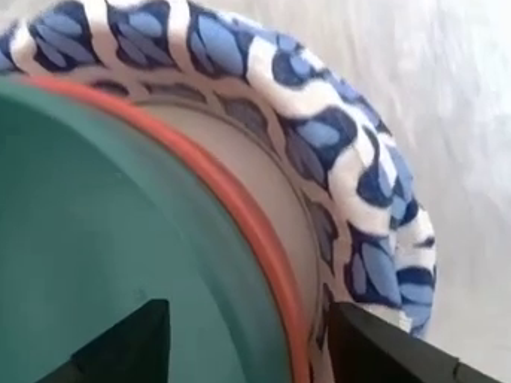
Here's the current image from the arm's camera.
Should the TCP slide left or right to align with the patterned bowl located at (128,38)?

left

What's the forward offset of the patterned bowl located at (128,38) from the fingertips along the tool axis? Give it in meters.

0.054

